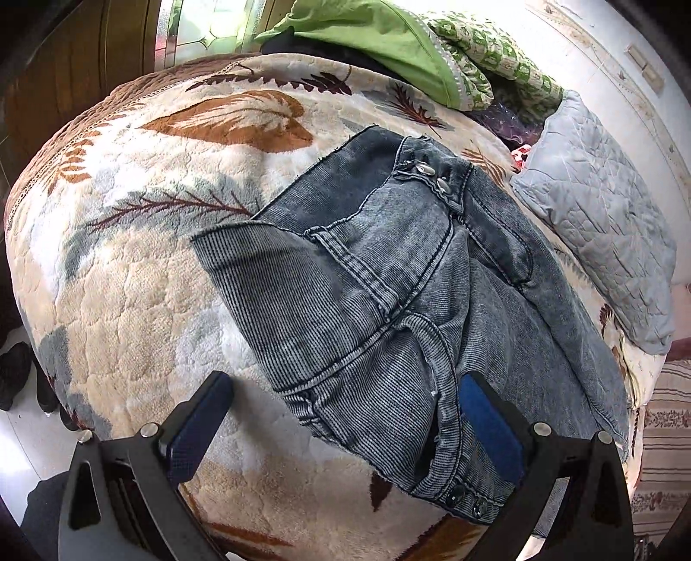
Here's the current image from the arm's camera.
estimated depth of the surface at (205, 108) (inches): 7.0
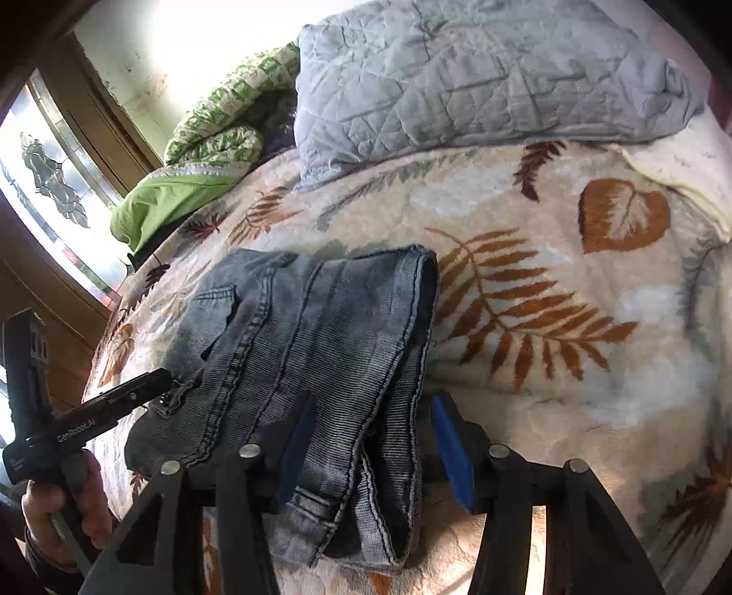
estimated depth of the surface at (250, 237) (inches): 14.2
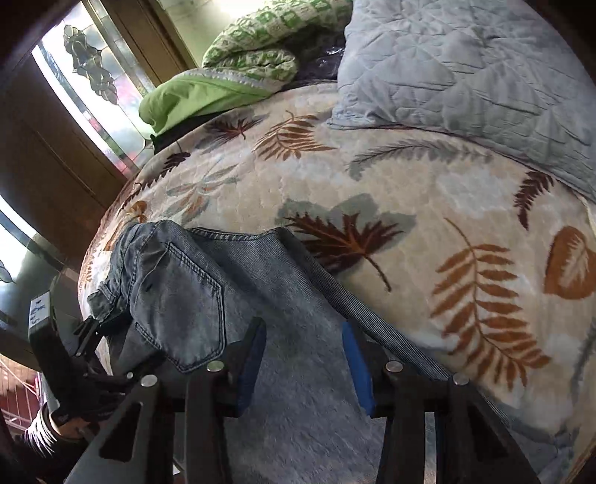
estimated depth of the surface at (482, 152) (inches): 8.7
